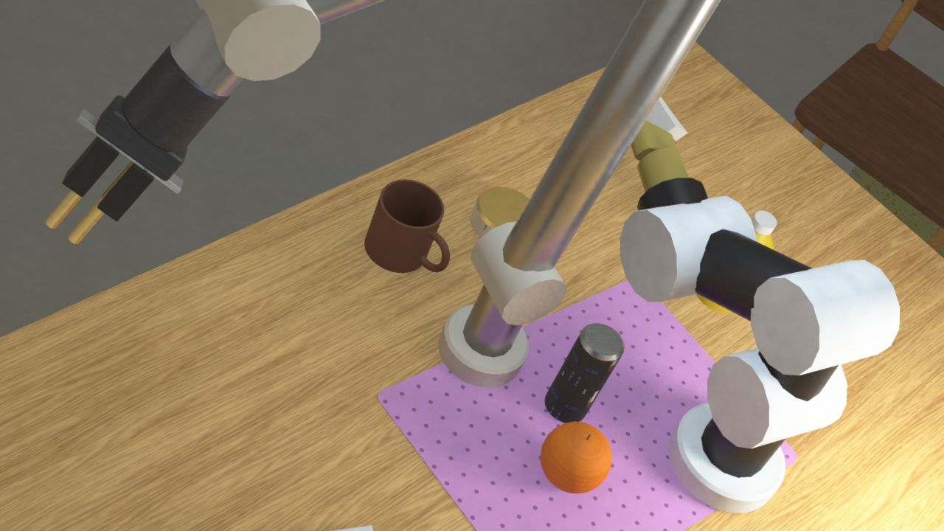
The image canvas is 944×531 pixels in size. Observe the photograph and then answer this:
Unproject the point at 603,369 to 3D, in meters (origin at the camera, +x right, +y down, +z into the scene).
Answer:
(0.148, 0.117, 1.582)

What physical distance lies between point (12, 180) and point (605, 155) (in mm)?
1815

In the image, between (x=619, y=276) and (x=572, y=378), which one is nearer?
(x=572, y=378)

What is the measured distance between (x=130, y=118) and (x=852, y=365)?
1099 millimetres

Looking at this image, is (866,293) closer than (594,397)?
Yes

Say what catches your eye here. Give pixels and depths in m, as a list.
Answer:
- can (584, 372): 1.589 m

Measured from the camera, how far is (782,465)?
167.0 cm

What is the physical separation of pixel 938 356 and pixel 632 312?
45.1 cm

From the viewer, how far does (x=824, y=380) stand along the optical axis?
4.986ft

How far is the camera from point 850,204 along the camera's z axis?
2089 millimetres

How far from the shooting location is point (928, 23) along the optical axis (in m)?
4.301

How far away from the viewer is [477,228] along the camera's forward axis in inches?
71.50

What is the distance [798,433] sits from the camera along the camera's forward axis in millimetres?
1570

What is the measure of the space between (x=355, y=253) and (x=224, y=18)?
2.257 feet

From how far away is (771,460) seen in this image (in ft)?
5.481

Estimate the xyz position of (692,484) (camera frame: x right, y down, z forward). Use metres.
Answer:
(0.256, 0.254, 1.635)

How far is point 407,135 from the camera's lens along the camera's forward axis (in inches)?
130.25

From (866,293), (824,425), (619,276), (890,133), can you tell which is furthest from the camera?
(890,133)
